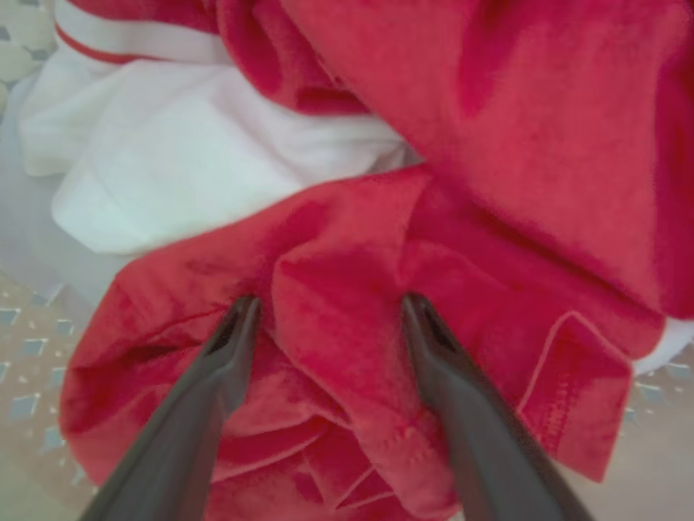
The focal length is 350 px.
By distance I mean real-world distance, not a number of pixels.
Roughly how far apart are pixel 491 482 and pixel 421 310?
0.042 metres

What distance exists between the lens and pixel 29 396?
3.89 inches

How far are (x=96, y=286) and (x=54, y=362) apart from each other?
0.029 m

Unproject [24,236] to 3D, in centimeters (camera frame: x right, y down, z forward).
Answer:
(-11.3, -0.9, 11.4)

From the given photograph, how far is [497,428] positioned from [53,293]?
0.148 meters

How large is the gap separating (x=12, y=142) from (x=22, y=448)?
0.100 meters

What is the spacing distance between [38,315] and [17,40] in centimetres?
9.0

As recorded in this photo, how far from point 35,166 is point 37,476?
9.9cm

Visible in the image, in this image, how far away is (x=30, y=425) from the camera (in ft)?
0.311

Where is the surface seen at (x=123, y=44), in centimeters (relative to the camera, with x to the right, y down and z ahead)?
(-6.6, -6.4, 10.1)

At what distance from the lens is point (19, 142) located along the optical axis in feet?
0.366

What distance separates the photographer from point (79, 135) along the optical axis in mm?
109

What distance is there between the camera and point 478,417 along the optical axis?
0.068 meters

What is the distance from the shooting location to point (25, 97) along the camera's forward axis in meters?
0.111

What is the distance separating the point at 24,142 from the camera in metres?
0.109

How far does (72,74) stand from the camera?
10.8 centimetres

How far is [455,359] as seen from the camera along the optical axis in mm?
80

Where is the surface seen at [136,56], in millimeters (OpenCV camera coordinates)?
(-63, -61, 102)
